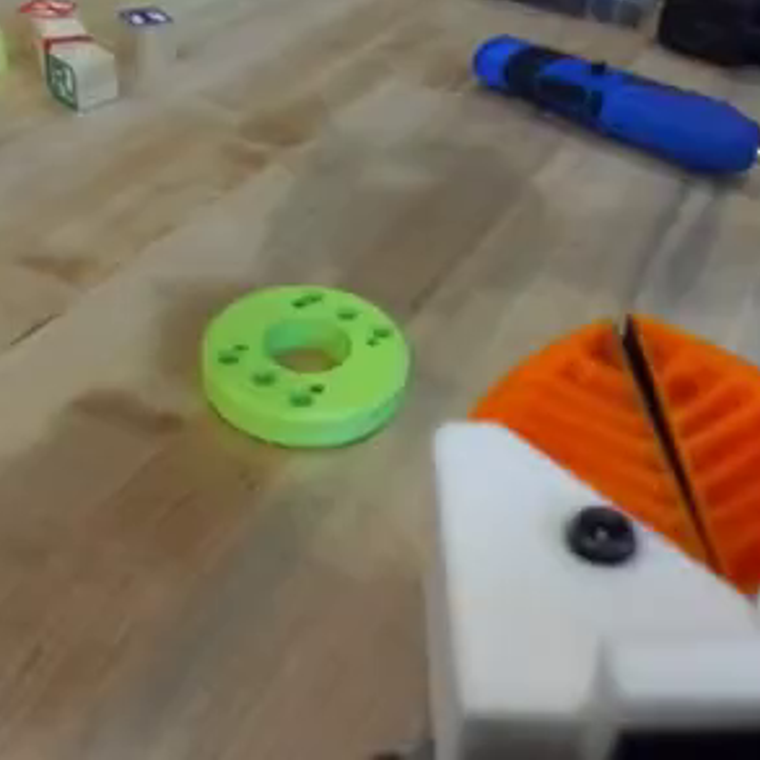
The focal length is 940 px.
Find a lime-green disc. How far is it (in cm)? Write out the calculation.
Location: (304, 346)
Endpoints: (203, 365), (408, 365)
Span in pixels = 408 − 203 = 205 px
True span ≈ 8.5 cm
Distance = focal length × true span ÷ span in pixels = 940 × 8.5 ÷ 205 = 39.0 cm
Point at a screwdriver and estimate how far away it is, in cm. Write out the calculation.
Location: (673, 123)
Endpoints: (622, 140), (642, 79)
Span in pixels = √((642 − 622)² + (140 − 79)²) = 64 px
True span ≈ 4.1 cm
Distance = focal length × true span ÷ span in pixels = 940 × 4.1 ÷ 64 = 60.2 cm
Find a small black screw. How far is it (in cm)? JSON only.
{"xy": [597, 530], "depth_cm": 11.0}
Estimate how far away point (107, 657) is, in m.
0.300
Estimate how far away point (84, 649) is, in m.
0.300
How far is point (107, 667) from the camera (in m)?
0.296
